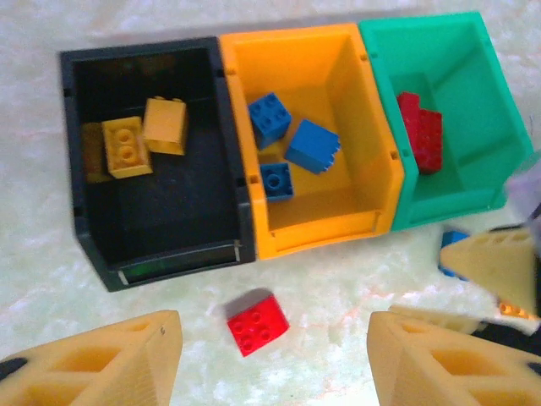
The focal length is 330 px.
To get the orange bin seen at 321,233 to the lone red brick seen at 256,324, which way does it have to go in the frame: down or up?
Down.
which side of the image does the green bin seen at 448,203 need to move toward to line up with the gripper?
Left.
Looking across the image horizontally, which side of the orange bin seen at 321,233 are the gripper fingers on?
Left.
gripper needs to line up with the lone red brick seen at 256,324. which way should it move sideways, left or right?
Left.
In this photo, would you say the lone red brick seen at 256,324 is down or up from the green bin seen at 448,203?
Down.
